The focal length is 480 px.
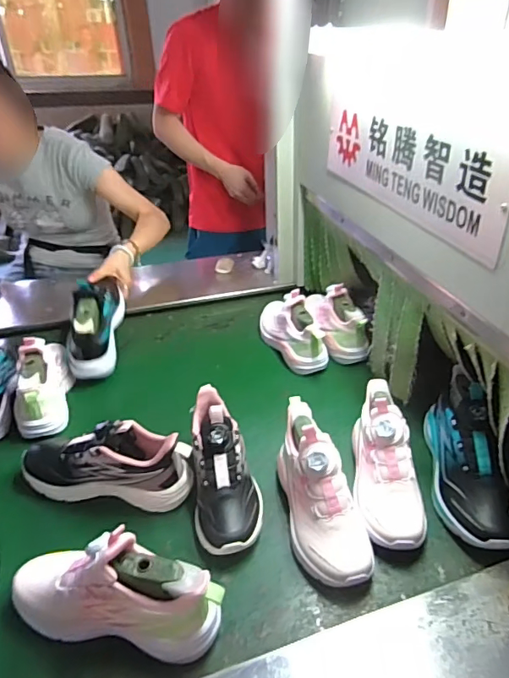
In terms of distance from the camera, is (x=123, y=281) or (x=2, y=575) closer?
(x=2, y=575)

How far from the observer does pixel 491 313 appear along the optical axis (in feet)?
1.753

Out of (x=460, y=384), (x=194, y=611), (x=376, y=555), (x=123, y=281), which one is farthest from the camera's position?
(x=123, y=281)

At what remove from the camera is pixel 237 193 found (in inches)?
53.97

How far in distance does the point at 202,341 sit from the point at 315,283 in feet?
0.961

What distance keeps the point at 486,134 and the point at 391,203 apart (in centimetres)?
20.5

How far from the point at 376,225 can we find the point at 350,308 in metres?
0.201

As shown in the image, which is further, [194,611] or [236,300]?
[236,300]

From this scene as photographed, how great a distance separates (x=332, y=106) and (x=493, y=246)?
42.8 cm

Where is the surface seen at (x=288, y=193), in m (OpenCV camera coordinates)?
(0.077, -0.320, 1.054)

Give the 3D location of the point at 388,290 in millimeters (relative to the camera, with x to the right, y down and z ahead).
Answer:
(217, -79, 761)

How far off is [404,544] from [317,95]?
2.361 ft

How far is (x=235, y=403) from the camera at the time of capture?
86.6 centimetres

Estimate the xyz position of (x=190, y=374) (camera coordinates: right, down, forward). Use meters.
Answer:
(-0.120, 0.068, 0.947)

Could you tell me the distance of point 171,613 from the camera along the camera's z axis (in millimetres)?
507

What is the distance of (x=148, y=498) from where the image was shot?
0.678 metres

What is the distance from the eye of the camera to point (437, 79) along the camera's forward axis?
1.805 feet

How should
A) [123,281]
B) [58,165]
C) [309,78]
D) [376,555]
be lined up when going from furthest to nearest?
[58,165], [123,281], [309,78], [376,555]

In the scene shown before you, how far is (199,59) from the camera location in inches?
49.67

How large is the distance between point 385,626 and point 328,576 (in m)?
0.080

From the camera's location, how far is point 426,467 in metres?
0.733

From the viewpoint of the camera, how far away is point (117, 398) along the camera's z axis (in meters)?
0.908

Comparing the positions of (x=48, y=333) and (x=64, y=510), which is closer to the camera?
(x=64, y=510)
